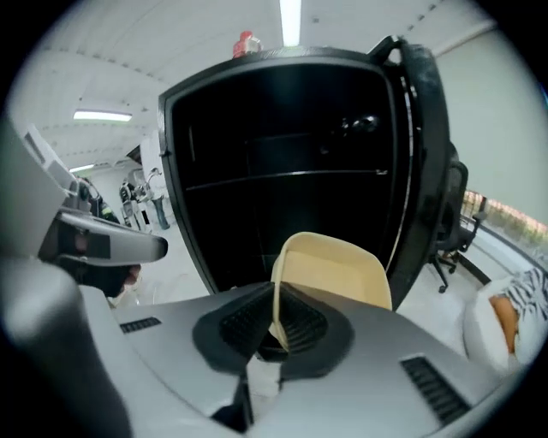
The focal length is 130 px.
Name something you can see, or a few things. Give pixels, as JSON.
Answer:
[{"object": "office chair", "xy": [451, 214]}, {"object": "pale yellow container", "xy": [337, 269]}, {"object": "open black fridge", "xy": [282, 162]}, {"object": "fridge door", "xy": [419, 162]}]

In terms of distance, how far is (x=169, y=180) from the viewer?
17.6 cm

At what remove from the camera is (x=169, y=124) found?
5.73 inches

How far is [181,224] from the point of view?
0.206m

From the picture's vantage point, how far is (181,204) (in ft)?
0.637
